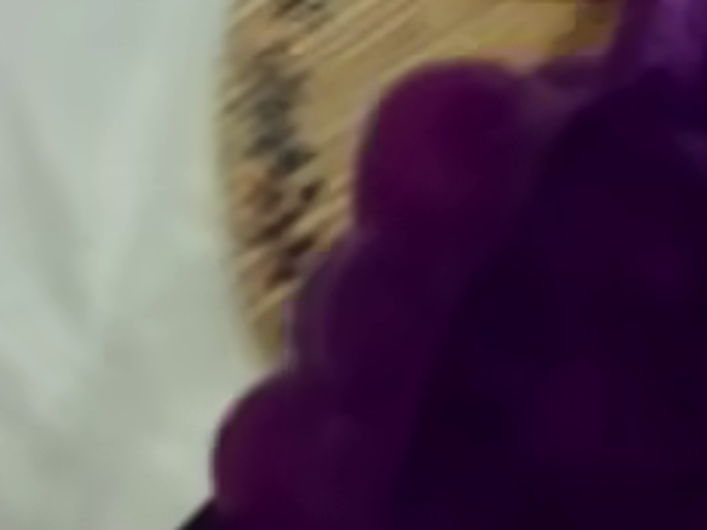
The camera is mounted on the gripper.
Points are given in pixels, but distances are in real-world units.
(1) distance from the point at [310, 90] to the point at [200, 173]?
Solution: about 5.0 cm
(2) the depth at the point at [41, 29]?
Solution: about 38.8 cm
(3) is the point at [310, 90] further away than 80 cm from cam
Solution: no
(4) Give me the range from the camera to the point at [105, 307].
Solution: about 39.3 cm
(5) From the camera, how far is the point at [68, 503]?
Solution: about 41.2 cm
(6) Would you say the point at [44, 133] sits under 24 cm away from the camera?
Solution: no
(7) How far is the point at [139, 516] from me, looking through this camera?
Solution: about 40.1 cm
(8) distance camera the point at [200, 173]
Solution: about 37.3 cm
